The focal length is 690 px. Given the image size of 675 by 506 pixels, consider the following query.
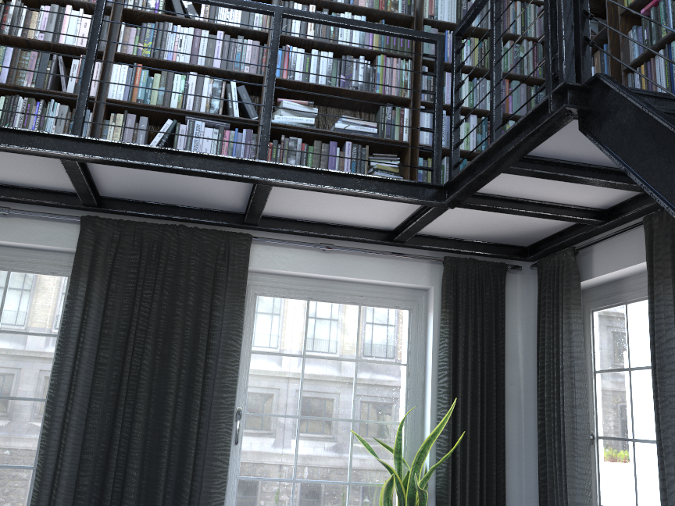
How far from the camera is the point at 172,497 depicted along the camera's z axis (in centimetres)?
360

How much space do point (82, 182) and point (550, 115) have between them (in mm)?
2272

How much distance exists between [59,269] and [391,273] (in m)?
1.91

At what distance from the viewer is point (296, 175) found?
3.22 metres

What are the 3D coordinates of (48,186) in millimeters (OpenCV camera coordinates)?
(-1564, -363, 3749)

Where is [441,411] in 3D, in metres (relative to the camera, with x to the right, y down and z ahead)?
(0.59, 0.90, 4.00)

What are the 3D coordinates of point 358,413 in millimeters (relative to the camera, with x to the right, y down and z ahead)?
(126, 938, 4127)

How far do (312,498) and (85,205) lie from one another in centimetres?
206

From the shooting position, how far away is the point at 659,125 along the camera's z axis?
1.89 m

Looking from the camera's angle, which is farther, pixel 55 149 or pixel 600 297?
pixel 600 297

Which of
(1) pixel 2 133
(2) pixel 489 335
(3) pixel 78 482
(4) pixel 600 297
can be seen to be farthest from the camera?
(2) pixel 489 335

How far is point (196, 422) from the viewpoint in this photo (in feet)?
12.0

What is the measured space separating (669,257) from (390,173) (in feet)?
5.38

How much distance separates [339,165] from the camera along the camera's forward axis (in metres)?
4.00

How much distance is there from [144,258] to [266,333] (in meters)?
0.83

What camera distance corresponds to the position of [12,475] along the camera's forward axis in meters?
3.70

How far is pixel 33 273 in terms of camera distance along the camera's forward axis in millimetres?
3903

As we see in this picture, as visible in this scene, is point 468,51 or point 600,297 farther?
point 468,51

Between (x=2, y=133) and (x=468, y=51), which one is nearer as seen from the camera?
(x=2, y=133)

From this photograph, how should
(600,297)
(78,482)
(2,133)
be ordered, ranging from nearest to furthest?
(2,133) → (78,482) → (600,297)

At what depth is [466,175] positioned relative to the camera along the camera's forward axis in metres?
3.13

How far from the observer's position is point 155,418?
3.67 meters

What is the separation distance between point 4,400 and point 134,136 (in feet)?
5.14
